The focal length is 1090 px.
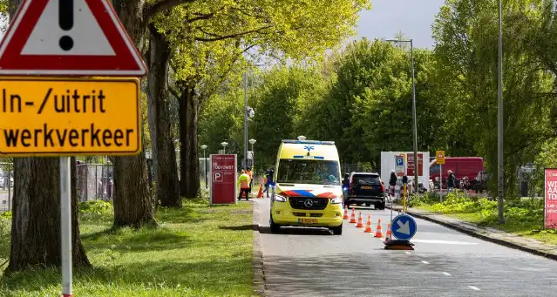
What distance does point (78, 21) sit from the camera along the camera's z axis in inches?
211

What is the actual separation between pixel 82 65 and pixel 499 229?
29.3m

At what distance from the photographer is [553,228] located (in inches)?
1228

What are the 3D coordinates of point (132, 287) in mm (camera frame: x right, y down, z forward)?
(-1936, 1847, 14433)

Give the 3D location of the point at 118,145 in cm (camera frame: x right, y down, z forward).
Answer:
(-78, -2, 540)

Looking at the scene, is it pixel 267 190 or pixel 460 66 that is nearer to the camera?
pixel 460 66

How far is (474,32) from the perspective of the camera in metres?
46.1

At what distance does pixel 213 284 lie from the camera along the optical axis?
1540 cm

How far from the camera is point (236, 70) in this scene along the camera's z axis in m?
46.4

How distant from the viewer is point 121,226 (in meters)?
27.6

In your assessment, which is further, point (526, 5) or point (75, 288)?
point (526, 5)

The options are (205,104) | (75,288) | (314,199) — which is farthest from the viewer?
(205,104)

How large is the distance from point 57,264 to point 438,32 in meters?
39.9

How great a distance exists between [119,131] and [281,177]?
85.8 feet

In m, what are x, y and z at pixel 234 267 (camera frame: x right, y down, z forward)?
(-0.73, 1.99, 18.13)

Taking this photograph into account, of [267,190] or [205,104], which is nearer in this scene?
[205,104]

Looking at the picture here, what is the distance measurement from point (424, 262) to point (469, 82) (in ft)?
89.6

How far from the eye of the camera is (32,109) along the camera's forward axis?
5.38 metres

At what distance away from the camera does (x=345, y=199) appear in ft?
166

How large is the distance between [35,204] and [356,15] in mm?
21299

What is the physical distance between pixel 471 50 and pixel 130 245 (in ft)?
96.4

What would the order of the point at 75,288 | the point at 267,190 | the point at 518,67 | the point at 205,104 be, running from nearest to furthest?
the point at 75,288, the point at 518,67, the point at 205,104, the point at 267,190

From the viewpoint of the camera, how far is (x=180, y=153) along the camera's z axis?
165 feet
